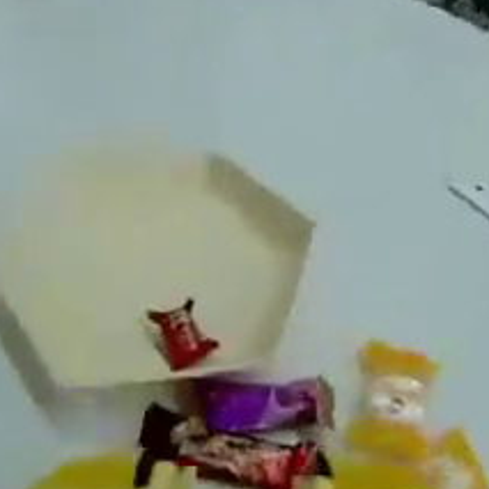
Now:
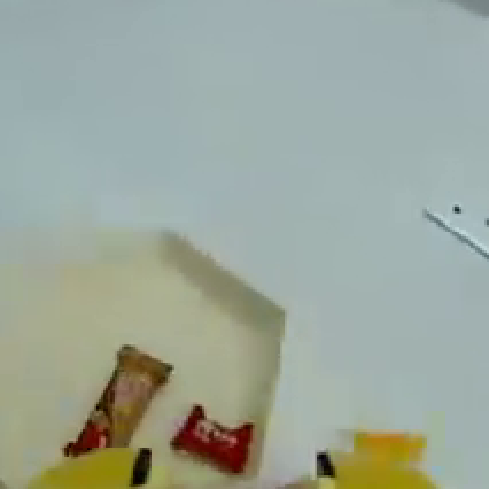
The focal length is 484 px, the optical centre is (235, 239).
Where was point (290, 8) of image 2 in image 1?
[343, 20]
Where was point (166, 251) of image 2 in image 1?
[209, 171]
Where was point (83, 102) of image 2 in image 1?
[146, 65]
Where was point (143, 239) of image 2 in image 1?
[190, 160]
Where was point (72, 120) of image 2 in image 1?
[134, 77]
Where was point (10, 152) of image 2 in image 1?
[74, 94]
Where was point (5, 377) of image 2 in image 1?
[41, 259]
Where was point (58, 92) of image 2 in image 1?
[124, 56]
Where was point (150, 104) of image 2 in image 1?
[207, 74]
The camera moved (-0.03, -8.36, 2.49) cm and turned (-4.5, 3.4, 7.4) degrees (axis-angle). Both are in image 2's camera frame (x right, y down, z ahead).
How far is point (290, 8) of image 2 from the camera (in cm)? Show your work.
Match in image 1: (343, 20)
Lens distortion: too large to triangulate
Depth ~ 71.2 cm
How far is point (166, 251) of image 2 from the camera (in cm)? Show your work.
Match in image 1: (209, 171)
Lens distortion: small
With the camera's turn undone = (209, 171) rotated by (4.5, -3.4, -7.4) degrees = (168, 137)
Disparity in y = 137 - 251 = -114 px
Pixels from centre = 137 - 239 = -102 px
Depth = (focal length * move down - pixels from centre * move ahead) / disparity = (484 * (-8.36) - (-102) * 2.49) / (-114) = (-4046.24 - (-253.98)) / (-114) = -3792.26 / (-114) = 33.3 cm
